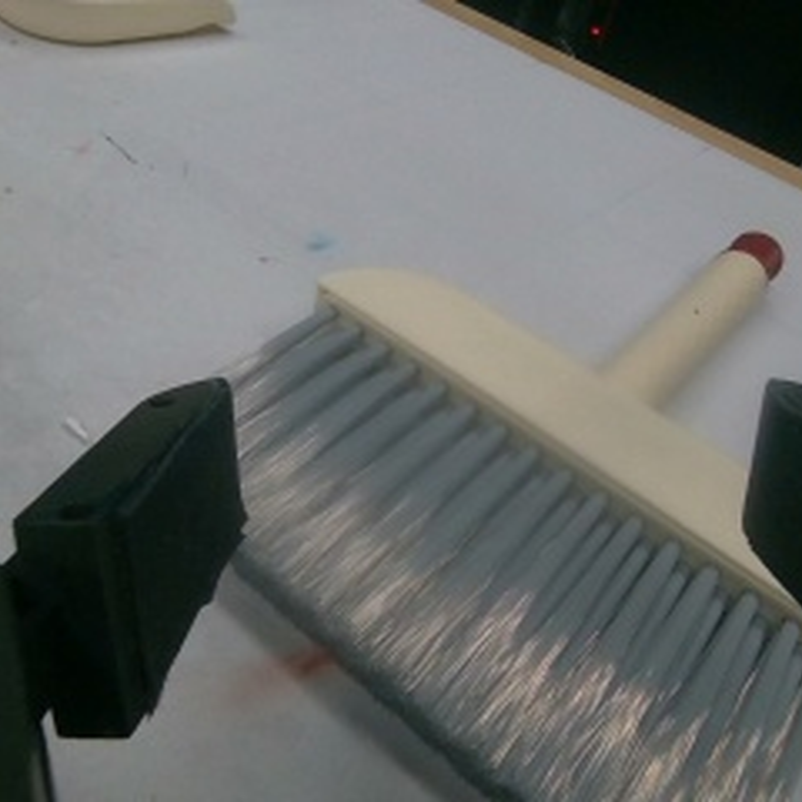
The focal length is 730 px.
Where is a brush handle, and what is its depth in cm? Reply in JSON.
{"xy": [696, 322], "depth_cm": 24.2}
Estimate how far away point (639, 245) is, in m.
0.302
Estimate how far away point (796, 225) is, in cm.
35.5
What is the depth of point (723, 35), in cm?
156.0
